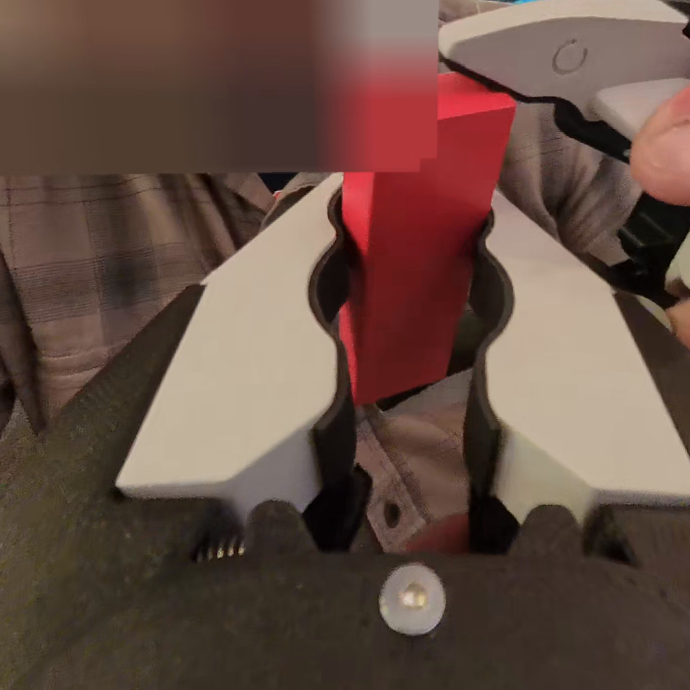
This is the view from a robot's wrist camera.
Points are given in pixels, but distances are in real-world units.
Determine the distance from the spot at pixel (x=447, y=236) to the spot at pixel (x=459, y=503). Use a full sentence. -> distance from the spot at pixel (x=447, y=236) to the spot at pixel (x=459, y=503) is roughly 28.5 cm
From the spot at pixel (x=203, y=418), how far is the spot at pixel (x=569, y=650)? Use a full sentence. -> The direct distance between the spot at pixel (x=203, y=418) and the spot at pixel (x=569, y=650) works out to 4.9 cm.
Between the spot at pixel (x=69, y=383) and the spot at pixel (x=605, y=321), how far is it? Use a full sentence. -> From the spot at pixel (x=605, y=321) to the spot at pixel (x=69, y=383) it is 26.8 cm.
